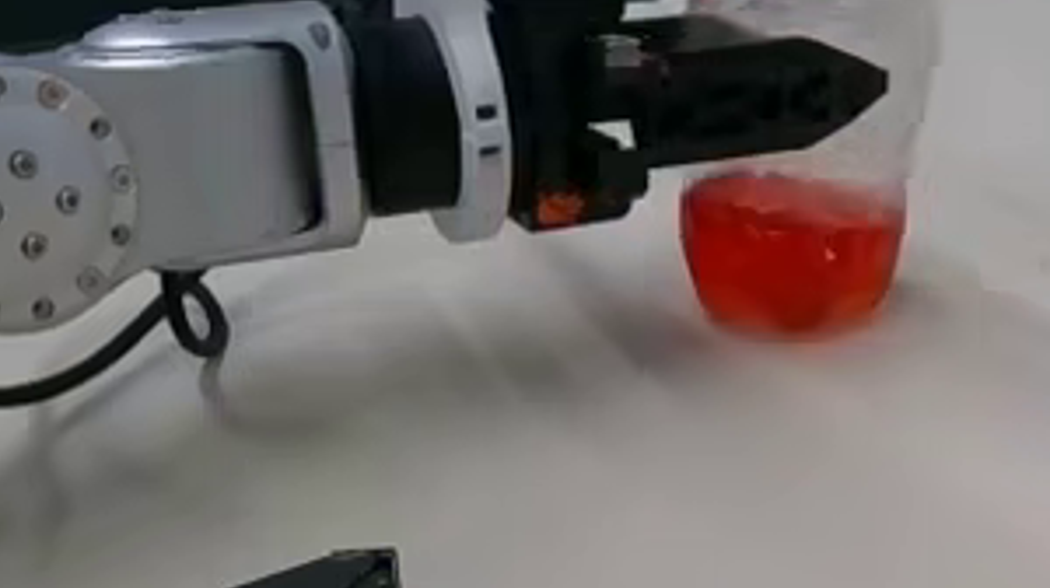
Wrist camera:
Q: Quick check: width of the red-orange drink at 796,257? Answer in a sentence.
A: My estimate is 62 mm.
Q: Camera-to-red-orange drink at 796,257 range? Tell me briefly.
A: 389 mm, roughly.
